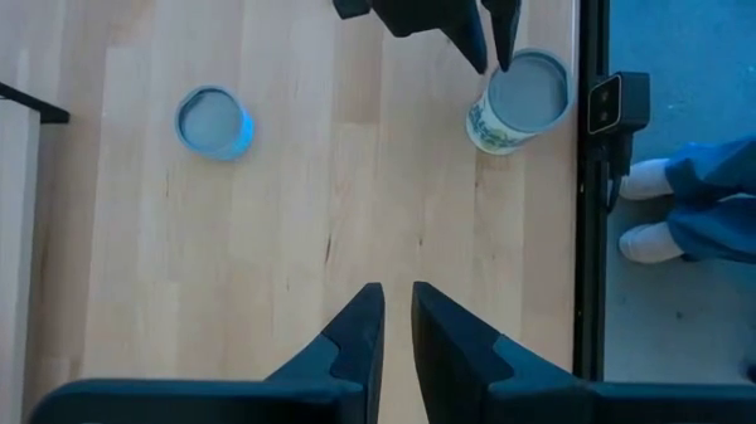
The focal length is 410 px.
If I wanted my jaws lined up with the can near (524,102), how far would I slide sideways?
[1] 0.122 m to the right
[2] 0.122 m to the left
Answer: 1
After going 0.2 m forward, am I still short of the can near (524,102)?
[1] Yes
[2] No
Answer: 1
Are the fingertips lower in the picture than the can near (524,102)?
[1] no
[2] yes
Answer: 2
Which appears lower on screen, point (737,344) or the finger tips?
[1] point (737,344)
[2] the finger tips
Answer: 1
